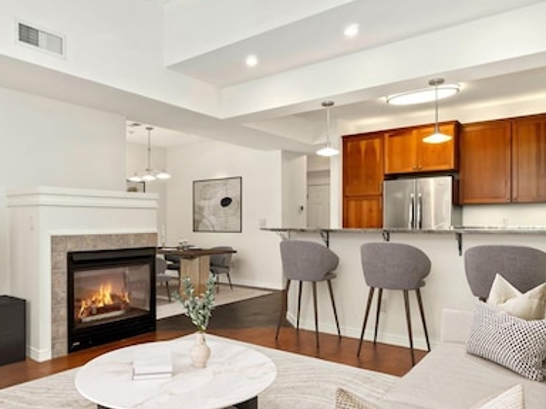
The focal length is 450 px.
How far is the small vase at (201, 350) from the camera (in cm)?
245.6
